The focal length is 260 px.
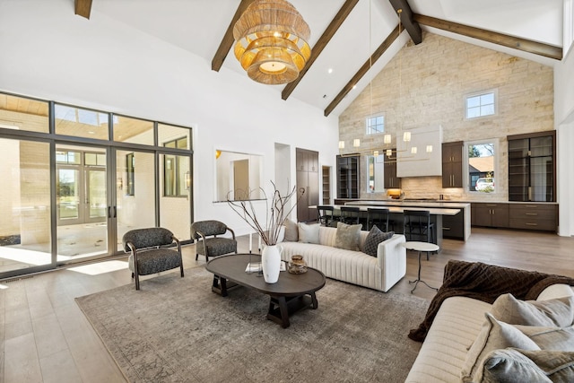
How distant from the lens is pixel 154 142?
5.80 metres

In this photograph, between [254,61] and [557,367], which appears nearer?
[557,367]

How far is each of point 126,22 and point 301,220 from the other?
763 centimetres

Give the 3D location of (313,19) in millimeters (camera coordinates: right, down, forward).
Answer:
(688, -4476, 6707)

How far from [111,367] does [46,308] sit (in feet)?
5.75

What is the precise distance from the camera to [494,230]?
7.56 metres

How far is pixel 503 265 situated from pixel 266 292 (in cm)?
437

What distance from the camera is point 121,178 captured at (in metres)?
5.31

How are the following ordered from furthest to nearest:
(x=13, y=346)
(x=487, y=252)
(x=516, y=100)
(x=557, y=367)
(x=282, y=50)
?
(x=516, y=100) > (x=487, y=252) > (x=282, y=50) > (x=13, y=346) > (x=557, y=367)

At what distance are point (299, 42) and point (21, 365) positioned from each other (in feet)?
14.1

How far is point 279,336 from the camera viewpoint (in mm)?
2428

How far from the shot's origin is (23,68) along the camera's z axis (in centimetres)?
414

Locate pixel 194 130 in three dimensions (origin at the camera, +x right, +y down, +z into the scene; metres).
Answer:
(-2.33, -1.53, 6.48)

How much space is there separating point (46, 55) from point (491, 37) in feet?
32.6

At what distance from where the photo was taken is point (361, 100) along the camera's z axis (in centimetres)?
1104

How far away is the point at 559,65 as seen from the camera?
6.48 m

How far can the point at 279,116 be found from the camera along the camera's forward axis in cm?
891

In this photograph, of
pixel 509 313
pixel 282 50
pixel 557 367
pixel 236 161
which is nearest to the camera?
pixel 557 367

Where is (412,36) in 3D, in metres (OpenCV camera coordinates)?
(4.31, -5.35, 8.89)

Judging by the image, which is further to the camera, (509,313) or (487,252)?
(487,252)

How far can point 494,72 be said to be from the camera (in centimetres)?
805

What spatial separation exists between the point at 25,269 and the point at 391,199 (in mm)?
9918
